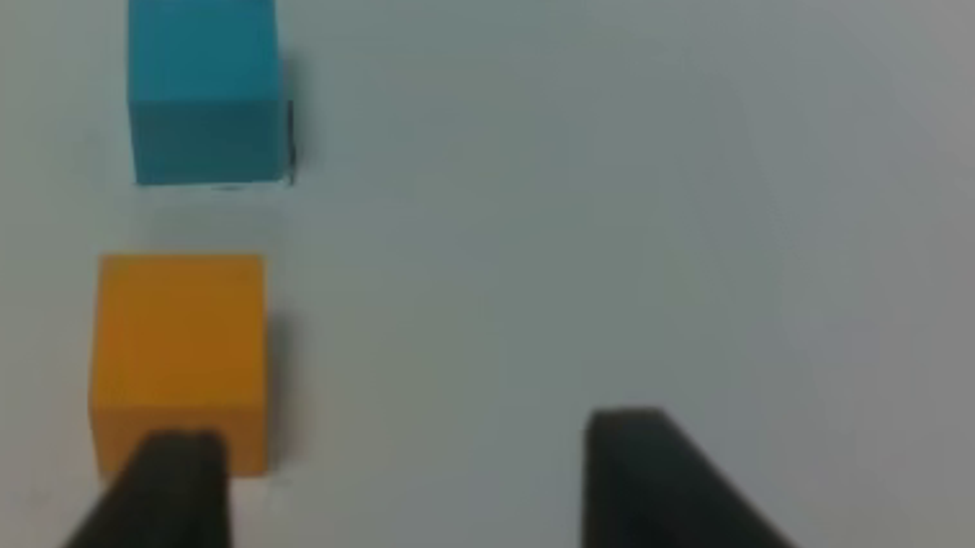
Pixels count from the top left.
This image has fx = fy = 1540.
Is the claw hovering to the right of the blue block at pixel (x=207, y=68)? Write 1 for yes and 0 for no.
1
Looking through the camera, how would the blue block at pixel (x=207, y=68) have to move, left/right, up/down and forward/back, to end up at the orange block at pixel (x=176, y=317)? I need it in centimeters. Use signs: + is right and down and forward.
-0.4, +5.9, -4.4
